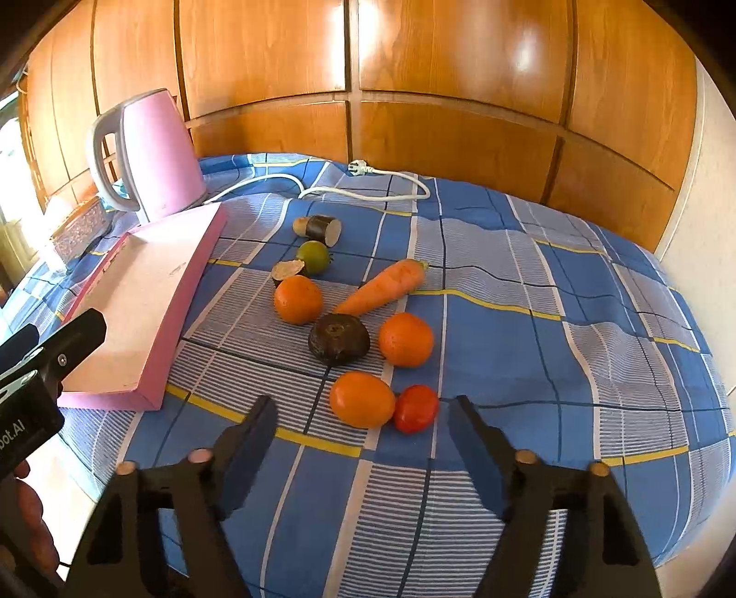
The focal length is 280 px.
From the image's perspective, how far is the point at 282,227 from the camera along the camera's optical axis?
0.337 metres

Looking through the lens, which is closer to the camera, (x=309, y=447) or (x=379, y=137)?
(x=309, y=447)

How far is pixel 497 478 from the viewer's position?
6.3cm

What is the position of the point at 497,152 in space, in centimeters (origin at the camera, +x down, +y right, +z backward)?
(-30.4, 24.4, -39.9)

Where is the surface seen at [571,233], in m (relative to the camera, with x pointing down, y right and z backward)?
(-0.144, 0.344, -0.354)

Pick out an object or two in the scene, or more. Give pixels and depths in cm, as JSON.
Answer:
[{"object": "red tomato", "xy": [415, 408], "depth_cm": 15.7}, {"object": "carrot", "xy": [384, 286], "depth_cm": 23.0}, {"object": "dark round fruit", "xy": [338, 339], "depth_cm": 19.3}]

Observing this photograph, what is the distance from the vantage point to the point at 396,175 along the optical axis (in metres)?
0.427

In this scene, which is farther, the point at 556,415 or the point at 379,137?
the point at 379,137

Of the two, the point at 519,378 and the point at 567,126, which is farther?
the point at 567,126

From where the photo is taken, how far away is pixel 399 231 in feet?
1.076

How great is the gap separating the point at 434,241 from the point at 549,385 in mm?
207

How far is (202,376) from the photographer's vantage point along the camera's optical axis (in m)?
0.188

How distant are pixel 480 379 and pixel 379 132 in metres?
0.450

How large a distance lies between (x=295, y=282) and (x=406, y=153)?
0.379m

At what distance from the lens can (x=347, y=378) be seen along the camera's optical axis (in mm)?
165

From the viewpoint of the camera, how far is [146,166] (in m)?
0.293

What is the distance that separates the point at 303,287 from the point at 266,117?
0.445m

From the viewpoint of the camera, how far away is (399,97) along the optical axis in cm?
36.9
